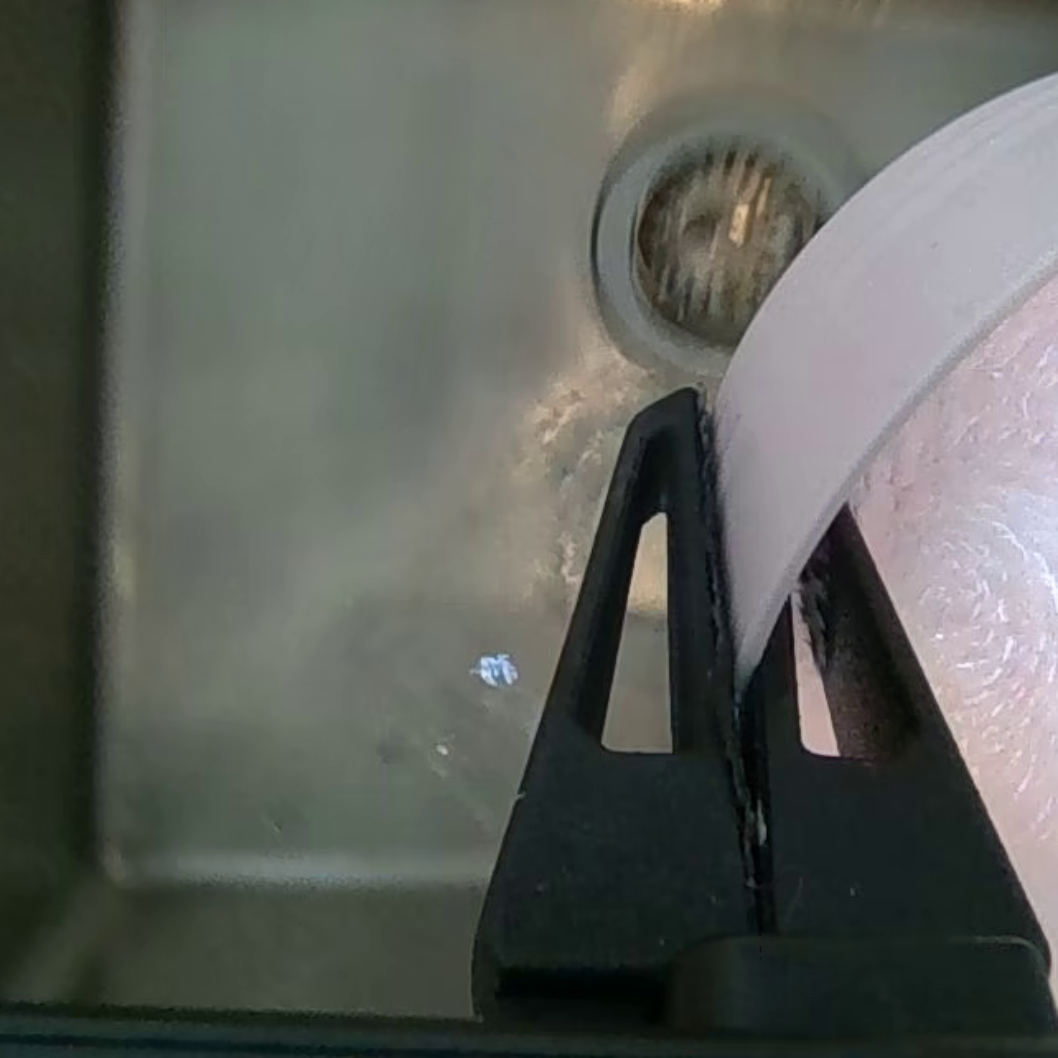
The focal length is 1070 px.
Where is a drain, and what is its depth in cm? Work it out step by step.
Position in the image: (735, 173)
Edges: (615, 336), (782, 108)
Span in the image = √((782 - 615)² + (336 - 108)²) = 283 px
Physical span ≈ 11.6 cm
Depth = focal length · physical span / span in the image = 1070 · 11.6 / 283 = 43.9 cm
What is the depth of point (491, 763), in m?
0.463
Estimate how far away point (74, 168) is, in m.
0.356
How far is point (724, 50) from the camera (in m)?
0.428
